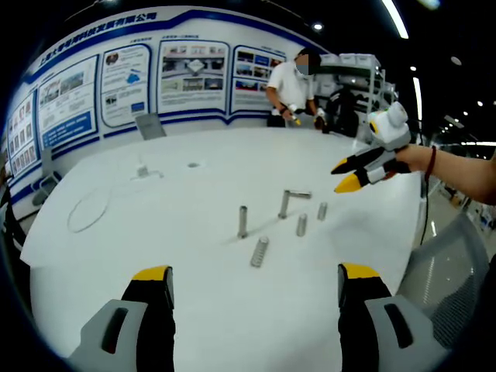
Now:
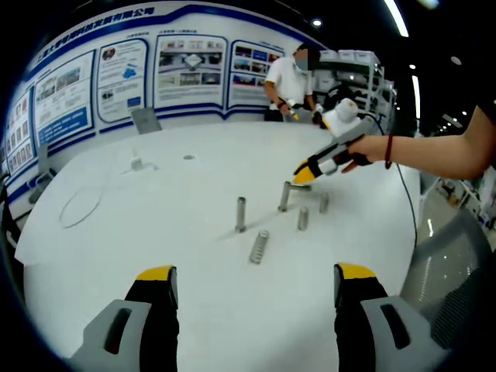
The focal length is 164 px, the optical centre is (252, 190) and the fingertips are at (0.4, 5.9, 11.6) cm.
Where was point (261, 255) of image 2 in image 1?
[262, 259]
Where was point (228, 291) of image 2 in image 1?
[230, 293]
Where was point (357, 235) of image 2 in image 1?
[355, 241]
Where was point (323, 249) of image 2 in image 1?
[323, 254]
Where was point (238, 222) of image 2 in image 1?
[240, 229]
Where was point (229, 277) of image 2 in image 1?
[231, 279]
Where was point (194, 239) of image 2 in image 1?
[198, 244]
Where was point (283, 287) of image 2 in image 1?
[282, 289]
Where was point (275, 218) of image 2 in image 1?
[275, 224]
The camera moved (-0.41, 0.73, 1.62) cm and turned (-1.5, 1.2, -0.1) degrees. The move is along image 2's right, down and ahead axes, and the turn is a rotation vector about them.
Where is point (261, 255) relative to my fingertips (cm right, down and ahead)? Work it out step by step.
Same point in image 1: (262, 259)
Lens distortion: small
Without the rotation = (262, 259) rotated by (1.5, -1.2, 0.1) degrees = (258, 254)
Shift in x = 258 - 261 = -3 px, too small to triangulate
Estimated depth ≈ 21.0 cm
Right of the camera ≈ 1.3 cm
Down from the camera ≈ 8.8 cm
Offset = (right, down, depth) - fingertips = (1.3, 8.8, 21.0) - (0.4, 5.9, 11.6) = (0.9, 2.9, 9.4) cm
Would closing now pinch that exact spot? no
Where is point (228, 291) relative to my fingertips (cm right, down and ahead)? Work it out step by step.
Same point in image 1: (230, 293)
Lens distortion: too large to triangulate
Estimated depth ≈ 16.3 cm
Right of the camera ≈ -2.8 cm
Down from the camera ≈ 11.8 cm
Offset = (right, down, depth) - fingertips = (-2.8, 11.8, 16.3) - (0.4, 5.9, 11.6) = (-3.2, 5.9, 4.7) cm
Would closing now pinch that exact spot? no
